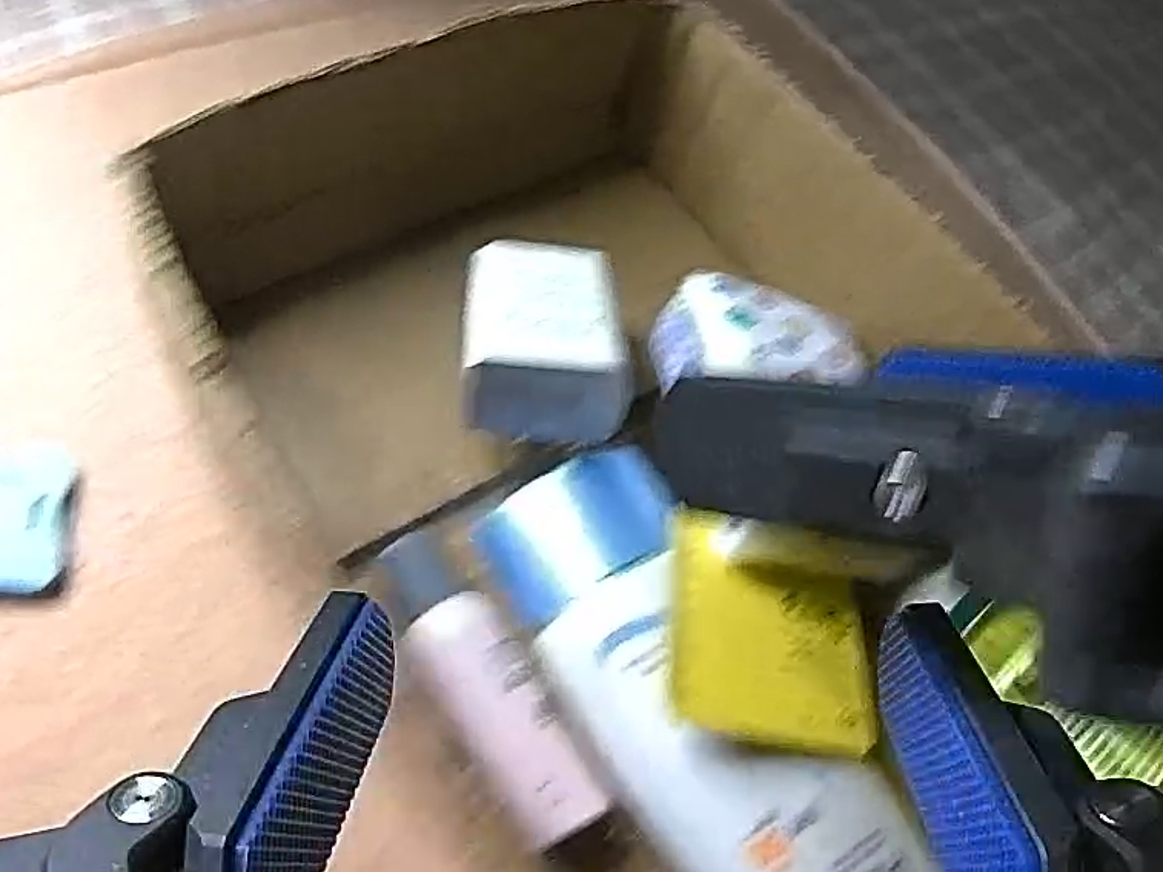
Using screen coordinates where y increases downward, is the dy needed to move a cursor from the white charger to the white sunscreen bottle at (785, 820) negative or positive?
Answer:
Positive.
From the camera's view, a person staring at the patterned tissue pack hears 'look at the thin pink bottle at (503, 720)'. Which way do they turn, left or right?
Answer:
Left.
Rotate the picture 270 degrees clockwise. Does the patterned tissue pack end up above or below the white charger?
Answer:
Above.
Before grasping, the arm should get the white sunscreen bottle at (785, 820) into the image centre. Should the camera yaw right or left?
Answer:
Right.
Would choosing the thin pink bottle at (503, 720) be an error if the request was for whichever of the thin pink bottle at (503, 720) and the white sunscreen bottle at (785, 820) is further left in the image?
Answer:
No.
